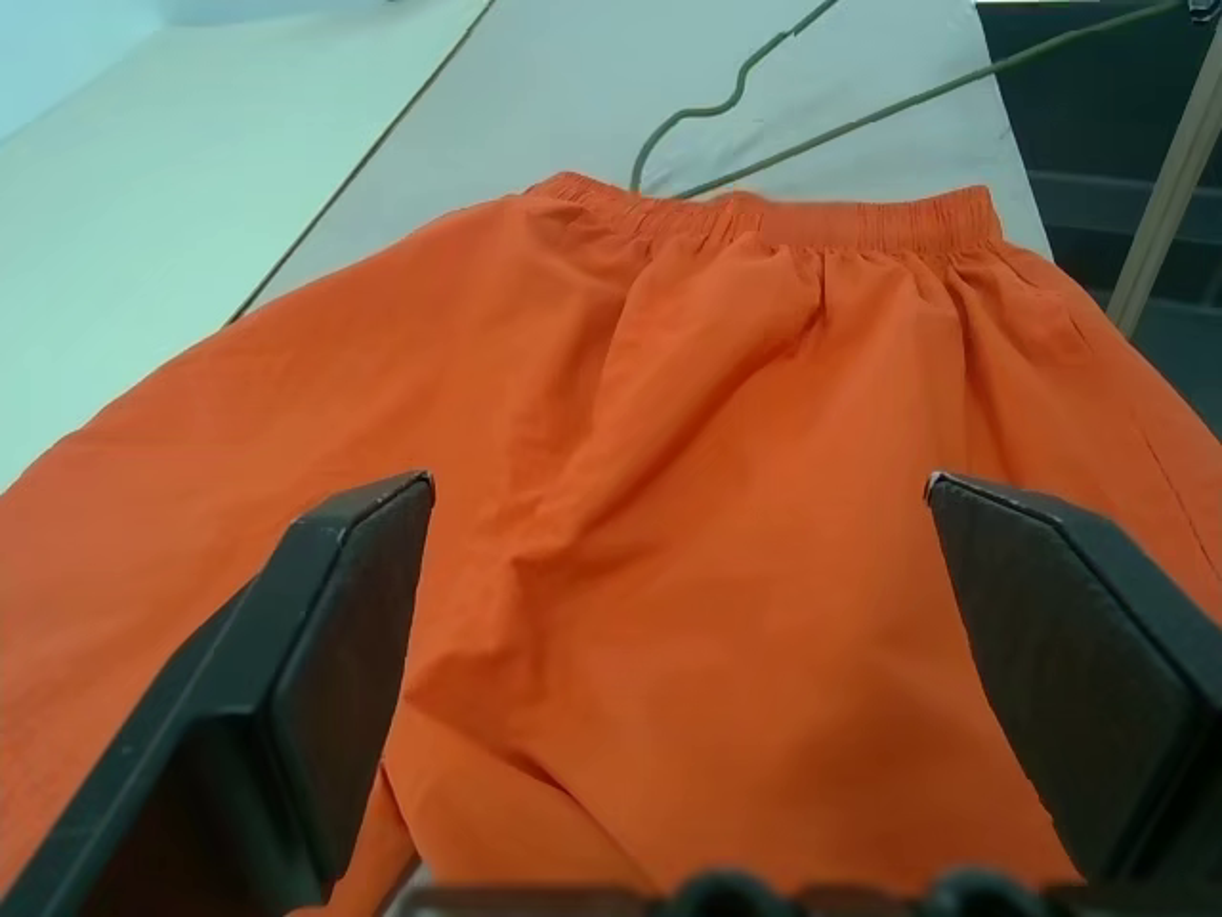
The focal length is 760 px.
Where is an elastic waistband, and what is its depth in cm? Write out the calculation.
Pixel: (951, 220)
Edge pixels: (586, 207), (996, 221)
Span in pixels = sqrt((996 - 586)^2 + (221 - 207)^2) = 410 px
Actual span ≈ 16.2 cm
Depth = focal length * actual span / span in pixels = 760 * 16.2 / 410 = 30.0 cm
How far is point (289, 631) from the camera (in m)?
0.064
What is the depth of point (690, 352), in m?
0.249
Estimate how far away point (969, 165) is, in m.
0.351
